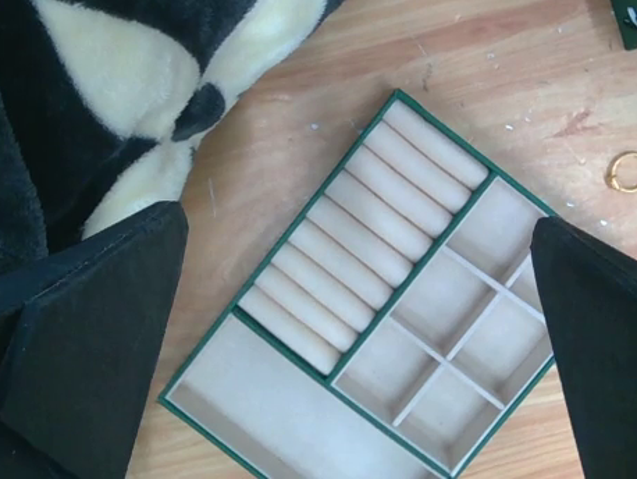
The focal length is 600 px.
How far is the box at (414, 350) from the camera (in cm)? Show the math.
True span ≈ 15.4 cm
Endpoints: (277, 243), (504, 421)
Apparent span = √((504 - 277)² + (421 - 243)²) = 288 px
Distance from the camera = focal length · true span / apparent span = 600 · 15.4 / 288 = 32.1 cm
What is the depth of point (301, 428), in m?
0.343
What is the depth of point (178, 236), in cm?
14.8
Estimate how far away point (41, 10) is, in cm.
17.7
